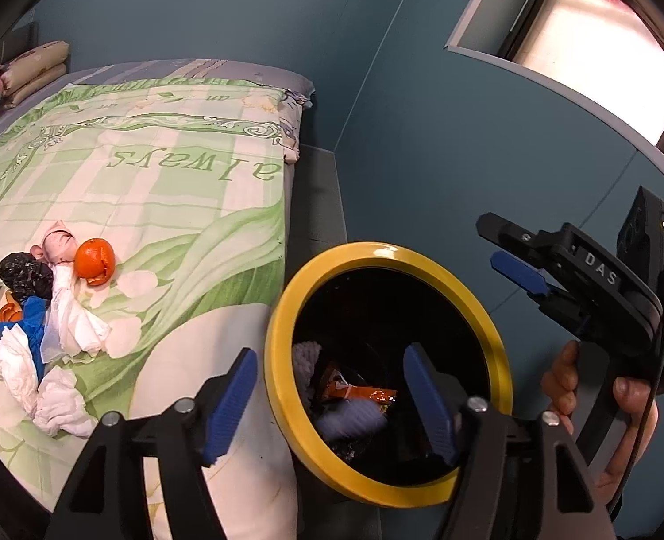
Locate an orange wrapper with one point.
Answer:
(357, 390)

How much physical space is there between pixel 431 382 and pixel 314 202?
1.231 metres

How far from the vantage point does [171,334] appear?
228 millimetres

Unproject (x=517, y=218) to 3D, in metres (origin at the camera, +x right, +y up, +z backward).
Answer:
(0.310, 0.090, -0.374)

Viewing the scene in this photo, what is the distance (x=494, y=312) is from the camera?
40.1 cm

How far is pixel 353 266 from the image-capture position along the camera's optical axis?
287mm

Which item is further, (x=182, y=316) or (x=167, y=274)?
(x=167, y=274)

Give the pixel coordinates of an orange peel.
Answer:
[94,260]

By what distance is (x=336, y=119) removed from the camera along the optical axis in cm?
152.5

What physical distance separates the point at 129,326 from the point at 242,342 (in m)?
0.124

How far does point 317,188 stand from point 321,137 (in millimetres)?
519

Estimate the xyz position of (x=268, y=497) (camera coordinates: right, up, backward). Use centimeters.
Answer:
(-5.8, -20.5, -17.8)

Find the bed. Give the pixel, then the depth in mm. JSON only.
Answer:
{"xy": [162, 167], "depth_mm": 376}

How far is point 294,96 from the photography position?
2.704 ft

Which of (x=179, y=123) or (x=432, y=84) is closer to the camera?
(x=179, y=123)

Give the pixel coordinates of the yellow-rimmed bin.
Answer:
[388, 366]

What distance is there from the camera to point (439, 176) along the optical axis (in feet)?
1.988

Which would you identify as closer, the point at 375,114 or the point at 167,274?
the point at 167,274

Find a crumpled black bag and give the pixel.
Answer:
(25, 273)

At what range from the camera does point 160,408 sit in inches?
7.13

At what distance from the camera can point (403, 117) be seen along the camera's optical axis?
2.708 feet

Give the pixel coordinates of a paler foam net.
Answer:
(308, 357)

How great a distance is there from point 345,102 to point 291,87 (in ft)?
1.869
